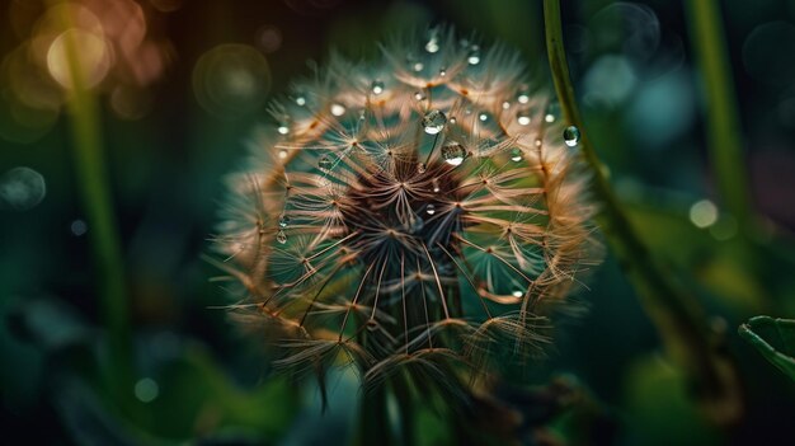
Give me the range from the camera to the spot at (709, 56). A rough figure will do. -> 190 mm
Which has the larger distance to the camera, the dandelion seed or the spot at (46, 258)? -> The spot at (46, 258)
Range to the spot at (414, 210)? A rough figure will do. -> 156 mm
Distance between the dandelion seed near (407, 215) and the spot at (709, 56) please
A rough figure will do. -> 57 mm
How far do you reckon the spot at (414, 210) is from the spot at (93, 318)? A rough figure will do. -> 78 mm
